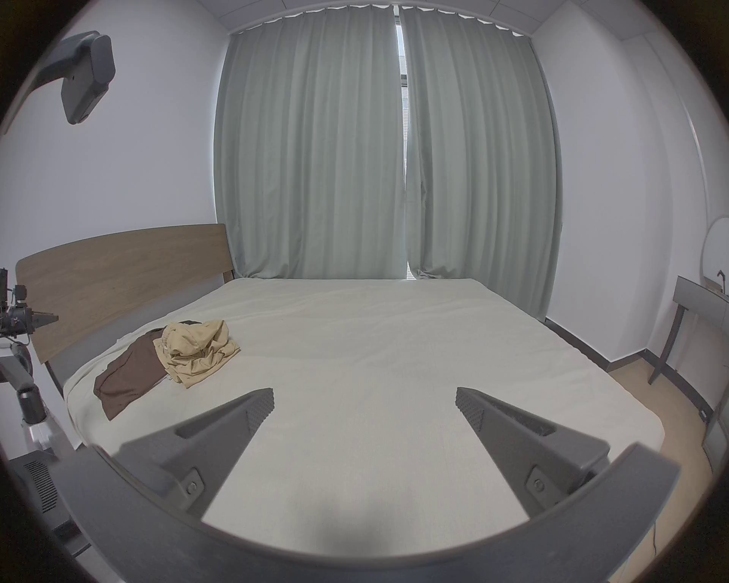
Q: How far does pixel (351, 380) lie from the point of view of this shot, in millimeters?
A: It's about 479 mm away.
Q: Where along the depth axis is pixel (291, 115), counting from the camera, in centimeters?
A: It's roughly 107.8 cm from the lens.
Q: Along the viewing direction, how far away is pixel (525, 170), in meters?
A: Estimated at 1.081 m.
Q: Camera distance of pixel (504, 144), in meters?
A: Approximately 1.038 m.
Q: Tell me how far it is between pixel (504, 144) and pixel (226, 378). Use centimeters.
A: Around 203.4 cm.
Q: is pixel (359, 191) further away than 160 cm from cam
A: Nope.
